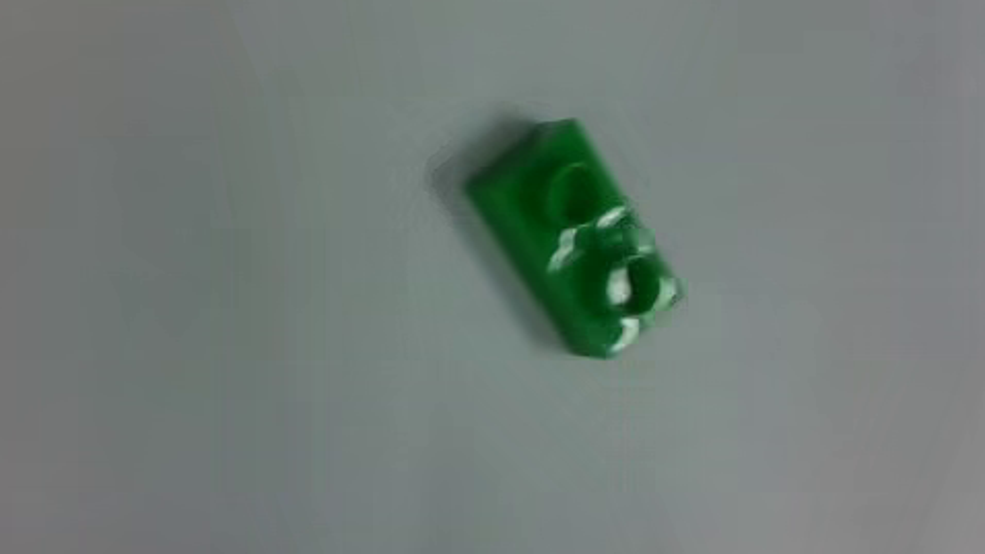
[INFO] the green block at (563, 223) real-world length: 0.031m.
[INFO] the green block at (563, 223) width across: 0.017m.
[INFO] the green block at (563, 223) observed depth: 0.170m.
